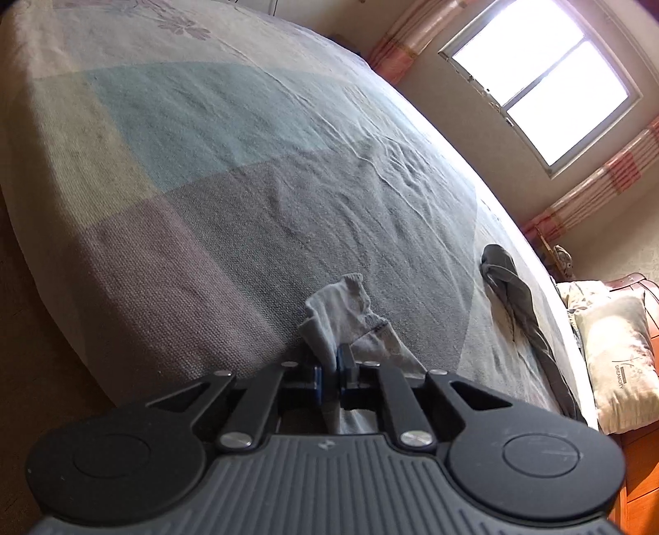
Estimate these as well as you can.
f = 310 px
For this image, determine the depth of pixel (556, 184). In mm, please. Digits only. 1958
distance from camera to pixel (124, 318), in mm? Digits only. 113
Is pixel (394, 239) more in the foreground than pixel (487, 182)? Yes.
Depth reading at pixel (281, 199), in mm? Digits only. 216
Which sits closer to the camera, pixel (234, 88) or pixel (190, 117), in this frame? pixel (190, 117)
Please determine how far apart pixel (394, 239) and pixel (281, 199) are. In mm, please. Digits only. 122
